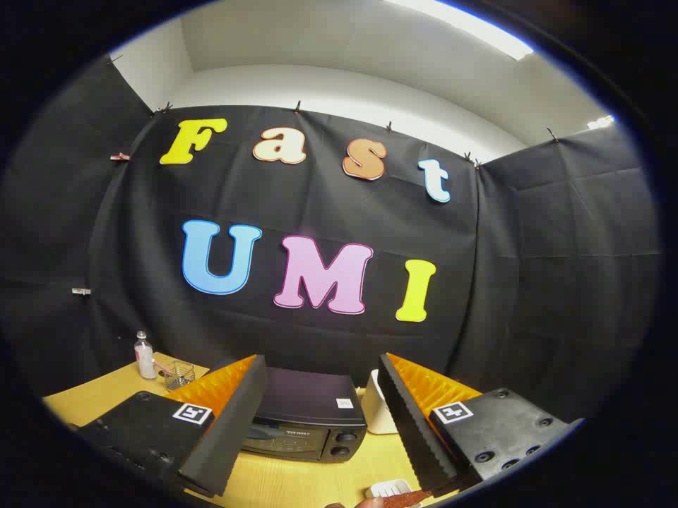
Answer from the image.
* **the point at column 197, row 193 vs the point at column 484, row 303 farther:** The point at column 484, row 303
* **farther from camera (the toaster oven located at column 304, row 416 vs the point at column 426, row 308):** The point at column 426, row 308
* **distance from camera to the point at column 185, row 197:** 774 millimetres
